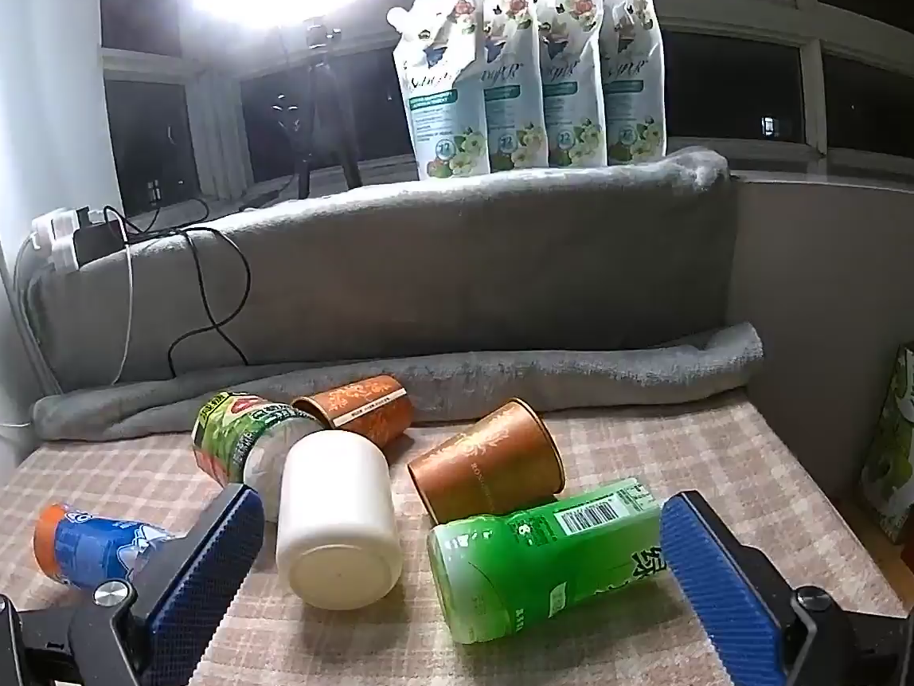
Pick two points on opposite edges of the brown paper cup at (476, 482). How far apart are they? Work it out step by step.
Actual size ≈ 8.6 cm
Opposite edges: (429, 512), (552, 437)
Size in pixels = √((552 - 429)² + (512 - 437)²) = 144 px
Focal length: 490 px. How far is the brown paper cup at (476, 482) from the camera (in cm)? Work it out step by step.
Depth = focal length · actual size / size in pixels = 490 · 8.6 / 144 = 29.3 cm
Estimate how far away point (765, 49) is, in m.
0.914
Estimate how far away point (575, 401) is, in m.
0.402
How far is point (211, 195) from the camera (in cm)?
107.0
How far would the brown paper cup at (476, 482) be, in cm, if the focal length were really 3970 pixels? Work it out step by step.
Depth = focal length · actual size / size in pixels = 3970 · 8.6 / 144 = 237.1 cm
